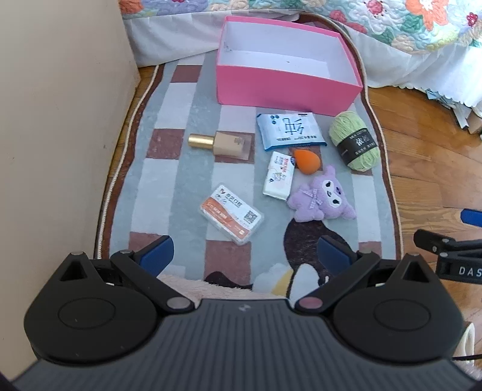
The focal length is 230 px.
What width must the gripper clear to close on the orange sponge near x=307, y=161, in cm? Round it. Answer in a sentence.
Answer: A grasp on the orange sponge near x=307, y=161 requires a jaw opening of about 5 cm.
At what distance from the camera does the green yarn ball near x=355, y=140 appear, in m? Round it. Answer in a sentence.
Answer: From where the picture was taken, the green yarn ball near x=355, y=140 is about 0.36 m away.
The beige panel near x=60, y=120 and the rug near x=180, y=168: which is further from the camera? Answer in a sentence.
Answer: Comparing the beige panel near x=60, y=120 with the rug near x=180, y=168, the object at greater depth is the rug.
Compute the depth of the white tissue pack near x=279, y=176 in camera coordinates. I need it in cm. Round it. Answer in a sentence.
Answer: The distance from the camera to the white tissue pack near x=279, y=176 is 37 cm.
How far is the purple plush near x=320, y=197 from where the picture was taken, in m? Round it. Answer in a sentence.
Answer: Seen from the camera, the purple plush near x=320, y=197 lies at a depth of 0.35 m.
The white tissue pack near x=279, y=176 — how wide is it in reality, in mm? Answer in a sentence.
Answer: Edge to edge, the white tissue pack near x=279, y=176 spans 45 mm.
